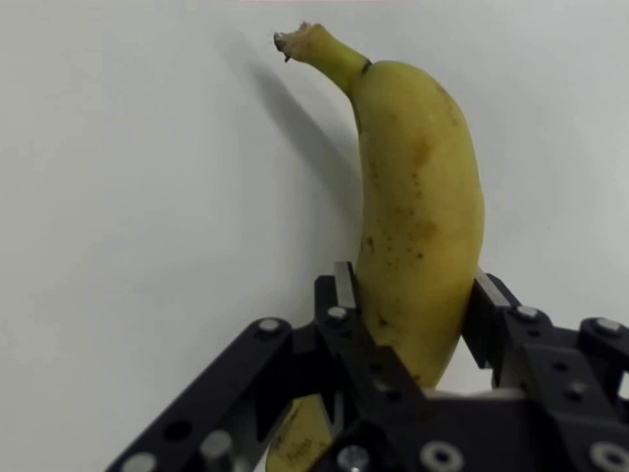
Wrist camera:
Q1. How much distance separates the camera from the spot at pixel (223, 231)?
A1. Looks like 18.0 cm.

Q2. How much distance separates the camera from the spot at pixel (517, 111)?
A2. Looks like 17.6 cm.

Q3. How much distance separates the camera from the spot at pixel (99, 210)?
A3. Looks like 17.6 cm.

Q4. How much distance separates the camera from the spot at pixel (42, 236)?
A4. Looks like 17.7 cm.

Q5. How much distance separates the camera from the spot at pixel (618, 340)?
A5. Looks like 11.3 cm.

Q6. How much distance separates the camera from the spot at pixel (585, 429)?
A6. Looks like 7.5 cm.

